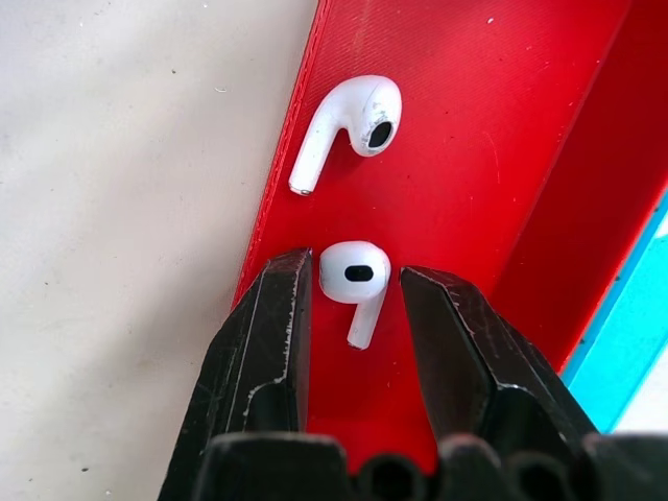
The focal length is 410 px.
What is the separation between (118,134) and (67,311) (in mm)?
43

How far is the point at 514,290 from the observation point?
110 mm

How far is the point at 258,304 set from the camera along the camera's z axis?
72 millimetres

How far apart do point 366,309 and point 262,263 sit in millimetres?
29

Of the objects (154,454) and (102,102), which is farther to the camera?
(154,454)

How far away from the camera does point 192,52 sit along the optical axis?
0.084 meters

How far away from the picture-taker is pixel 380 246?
4.13 inches

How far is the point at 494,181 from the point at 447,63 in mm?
32

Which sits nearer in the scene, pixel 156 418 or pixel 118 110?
pixel 118 110

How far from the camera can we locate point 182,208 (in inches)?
3.64

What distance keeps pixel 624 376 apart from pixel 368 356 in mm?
90

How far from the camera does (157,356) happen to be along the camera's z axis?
103mm

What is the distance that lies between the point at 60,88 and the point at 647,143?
123 millimetres

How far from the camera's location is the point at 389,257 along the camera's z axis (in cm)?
10.7

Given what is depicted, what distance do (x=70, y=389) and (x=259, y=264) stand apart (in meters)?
0.056

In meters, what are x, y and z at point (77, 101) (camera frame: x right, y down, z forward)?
(-0.051, -0.030, 0.082)

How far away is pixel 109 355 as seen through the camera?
100 mm

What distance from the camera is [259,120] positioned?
0.293 ft

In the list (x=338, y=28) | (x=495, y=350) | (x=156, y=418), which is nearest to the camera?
(x=495, y=350)

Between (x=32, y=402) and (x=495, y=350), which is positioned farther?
(x=32, y=402)

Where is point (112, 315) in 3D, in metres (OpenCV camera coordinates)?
(-0.051, 0.016, 0.097)

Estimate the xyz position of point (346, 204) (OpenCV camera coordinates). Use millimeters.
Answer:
(4, -11, 99)

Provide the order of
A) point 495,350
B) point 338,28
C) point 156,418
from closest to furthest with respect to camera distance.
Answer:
1. point 495,350
2. point 338,28
3. point 156,418
